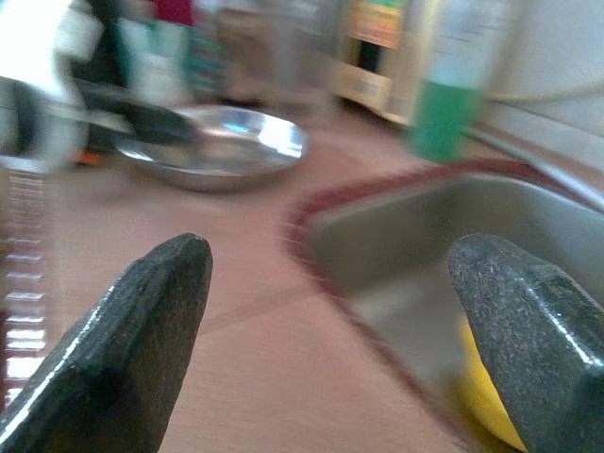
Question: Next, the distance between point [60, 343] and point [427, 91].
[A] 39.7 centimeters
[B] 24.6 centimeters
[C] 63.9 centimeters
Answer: A

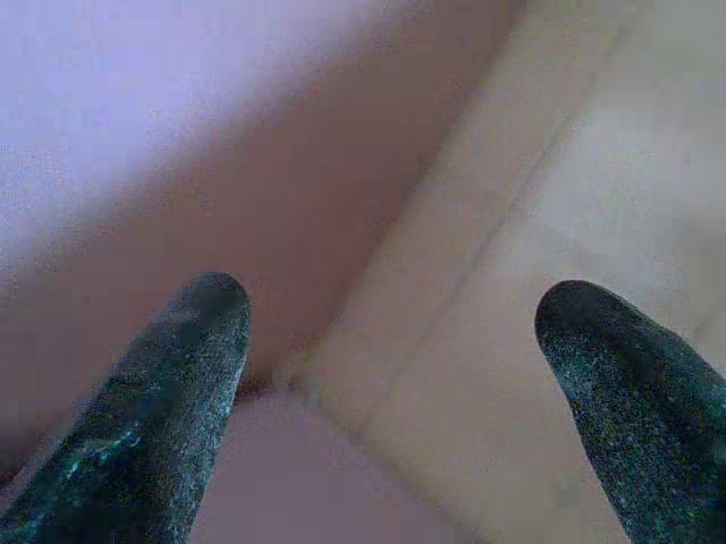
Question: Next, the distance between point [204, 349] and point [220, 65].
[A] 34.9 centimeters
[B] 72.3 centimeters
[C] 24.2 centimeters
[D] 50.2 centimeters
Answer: C

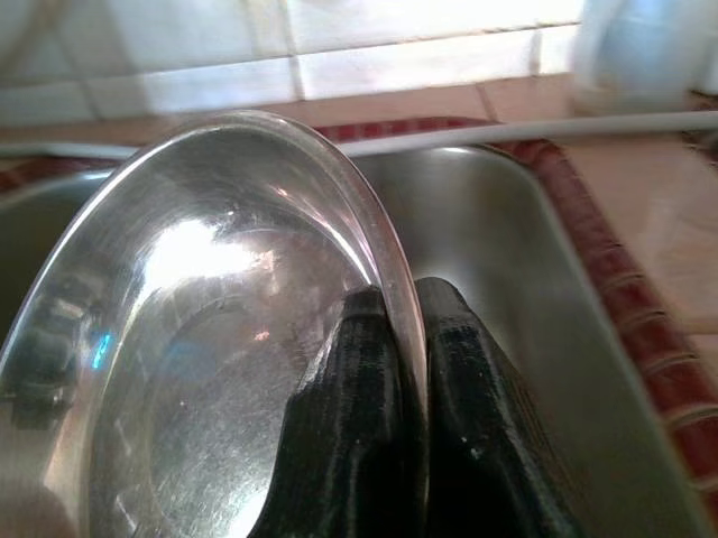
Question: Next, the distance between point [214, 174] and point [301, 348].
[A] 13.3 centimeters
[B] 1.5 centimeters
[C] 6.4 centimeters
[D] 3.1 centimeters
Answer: C

